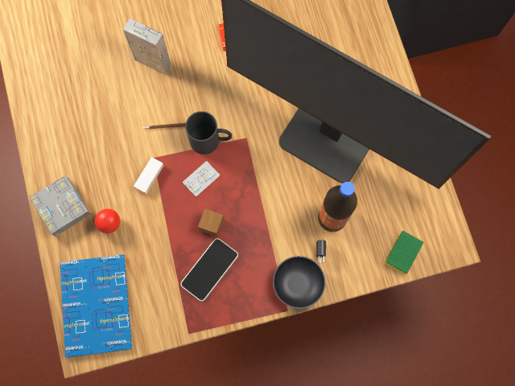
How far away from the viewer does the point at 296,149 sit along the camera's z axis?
6.038ft

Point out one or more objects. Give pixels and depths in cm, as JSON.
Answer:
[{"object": "box", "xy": [59, 206], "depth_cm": 177.0}, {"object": "book", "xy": [95, 305], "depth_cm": 173.4}]

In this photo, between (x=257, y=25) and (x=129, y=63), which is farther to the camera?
(x=129, y=63)

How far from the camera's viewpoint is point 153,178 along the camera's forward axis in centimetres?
180.5

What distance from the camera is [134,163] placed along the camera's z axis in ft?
6.034

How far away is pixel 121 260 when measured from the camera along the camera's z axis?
5.783ft

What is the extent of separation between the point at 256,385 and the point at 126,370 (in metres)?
0.467

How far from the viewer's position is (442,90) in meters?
2.758

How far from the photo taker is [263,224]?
179.9cm

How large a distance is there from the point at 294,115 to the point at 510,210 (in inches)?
46.84

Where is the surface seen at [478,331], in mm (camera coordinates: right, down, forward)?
(804, 505, 2525)

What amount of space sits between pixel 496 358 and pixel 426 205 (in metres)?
0.983

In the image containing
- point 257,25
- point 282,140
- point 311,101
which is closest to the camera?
point 257,25

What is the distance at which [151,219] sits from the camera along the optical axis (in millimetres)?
1802

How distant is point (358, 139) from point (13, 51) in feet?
3.221

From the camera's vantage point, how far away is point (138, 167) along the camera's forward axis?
6.026 ft

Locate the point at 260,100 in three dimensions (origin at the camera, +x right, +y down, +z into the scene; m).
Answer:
(0.008, -0.250, 1.885)
